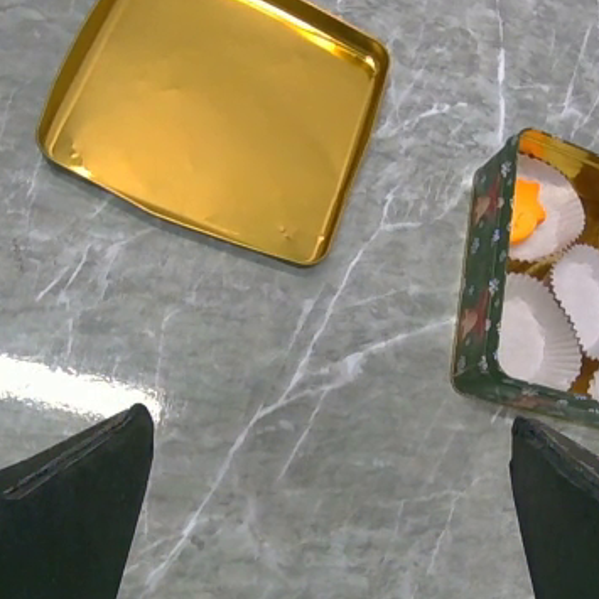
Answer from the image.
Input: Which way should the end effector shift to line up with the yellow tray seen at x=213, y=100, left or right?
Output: Left
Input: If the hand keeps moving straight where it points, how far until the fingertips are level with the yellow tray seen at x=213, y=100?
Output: About 0.297 m
